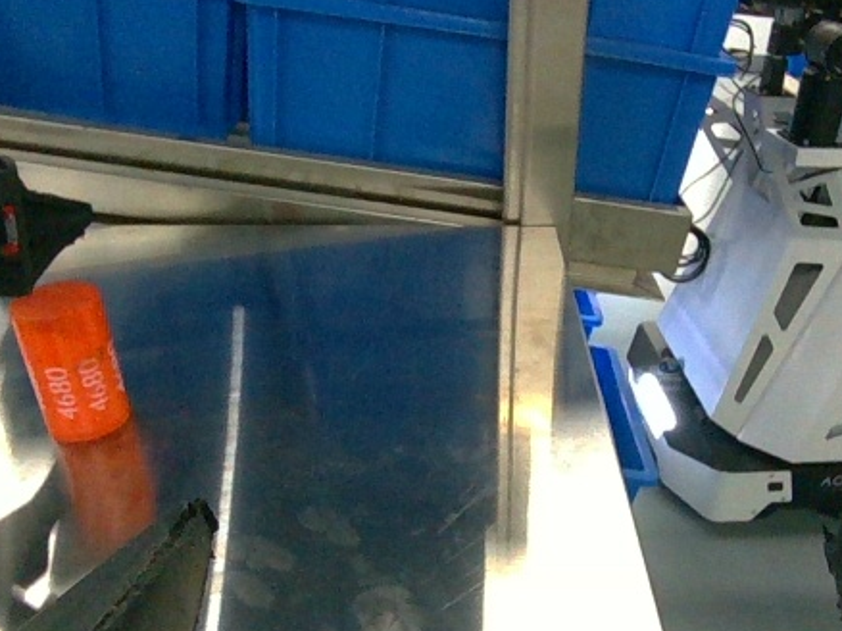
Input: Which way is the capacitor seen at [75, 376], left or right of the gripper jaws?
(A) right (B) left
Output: B
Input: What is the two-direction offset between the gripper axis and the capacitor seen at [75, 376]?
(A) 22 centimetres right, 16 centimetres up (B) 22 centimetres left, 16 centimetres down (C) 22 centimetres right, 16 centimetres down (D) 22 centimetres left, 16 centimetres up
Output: B
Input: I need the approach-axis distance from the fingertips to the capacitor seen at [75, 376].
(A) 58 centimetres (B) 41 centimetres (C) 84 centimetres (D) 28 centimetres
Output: D
